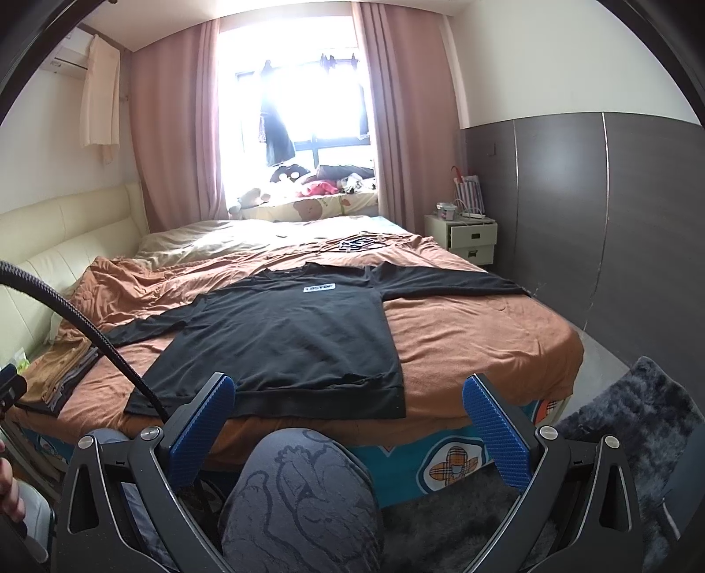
[request] depth from camera for the point at 324,149
[reply] 2.46 m
[request] The point at 466,175 and the point at 584,257: distance?
[reply] 1.22 m
[request] What's the distance to the point at 448,197 from the camera position?
[reply] 1.99 m
[request] depth from camera for the point at 466,175
[reply] 1.96 m
[request] Between the point at 508,411 and the point at 448,197, how far is it?
[reply] 2.22 m
[request] which one closer to camera, the point at 255,162 or the point at 584,257?
[reply] The point at 584,257
